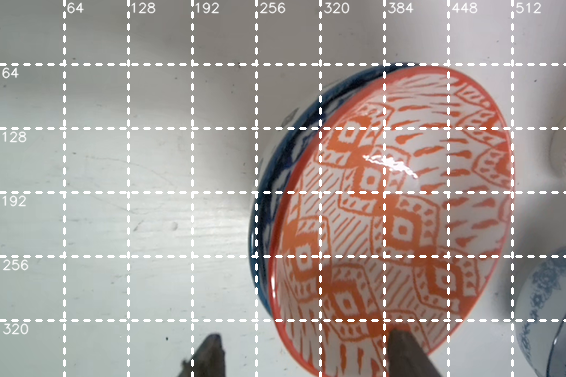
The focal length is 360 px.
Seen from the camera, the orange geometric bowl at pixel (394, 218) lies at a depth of 7.5 inches.
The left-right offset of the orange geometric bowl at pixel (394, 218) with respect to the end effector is 1.7 inches to the right.
